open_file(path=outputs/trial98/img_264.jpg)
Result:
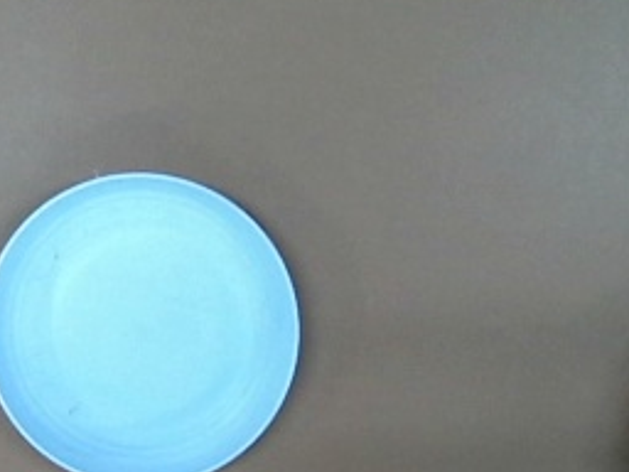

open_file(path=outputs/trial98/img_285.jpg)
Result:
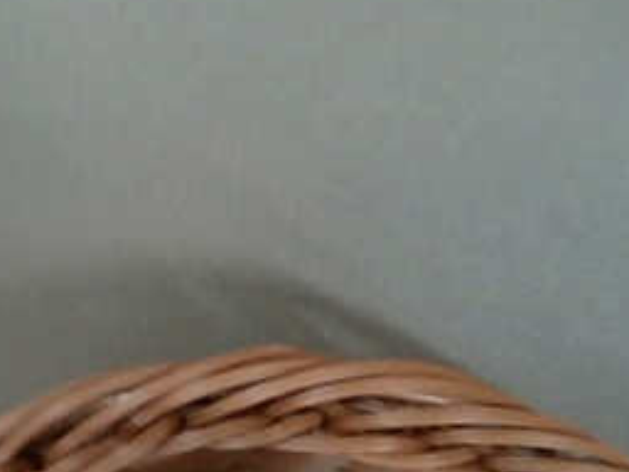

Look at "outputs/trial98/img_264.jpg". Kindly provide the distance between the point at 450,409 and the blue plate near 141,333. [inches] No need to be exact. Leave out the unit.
8

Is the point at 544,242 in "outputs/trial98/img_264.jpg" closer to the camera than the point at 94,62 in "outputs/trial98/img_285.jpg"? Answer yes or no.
No

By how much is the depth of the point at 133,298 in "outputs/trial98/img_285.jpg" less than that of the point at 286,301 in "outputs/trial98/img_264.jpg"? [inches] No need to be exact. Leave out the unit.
15

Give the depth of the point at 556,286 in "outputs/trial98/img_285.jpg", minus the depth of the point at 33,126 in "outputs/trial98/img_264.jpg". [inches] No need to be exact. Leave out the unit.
-14

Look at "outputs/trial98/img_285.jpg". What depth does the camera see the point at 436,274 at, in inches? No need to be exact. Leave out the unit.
9

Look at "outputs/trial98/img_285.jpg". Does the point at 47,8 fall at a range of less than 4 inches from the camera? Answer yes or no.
No

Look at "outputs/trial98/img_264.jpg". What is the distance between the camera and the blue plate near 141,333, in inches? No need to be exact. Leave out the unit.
24

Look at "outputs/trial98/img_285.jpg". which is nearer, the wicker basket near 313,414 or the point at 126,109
wicker basket near 313,414

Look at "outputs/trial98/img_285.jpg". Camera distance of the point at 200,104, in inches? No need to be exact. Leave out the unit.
9

